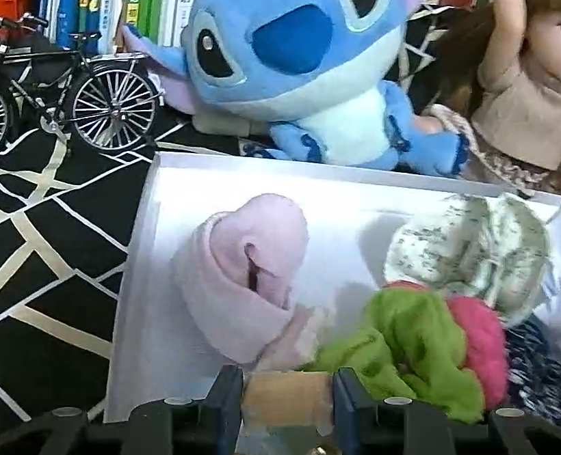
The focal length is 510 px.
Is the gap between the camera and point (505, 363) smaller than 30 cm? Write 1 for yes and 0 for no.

1

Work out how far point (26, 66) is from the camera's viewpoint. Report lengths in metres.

0.319 m

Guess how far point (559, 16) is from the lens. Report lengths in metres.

0.308 m

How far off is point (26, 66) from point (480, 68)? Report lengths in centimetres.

34.6 cm

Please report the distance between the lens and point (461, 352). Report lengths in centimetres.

17.1 cm

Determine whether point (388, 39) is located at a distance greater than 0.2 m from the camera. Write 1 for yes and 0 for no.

1

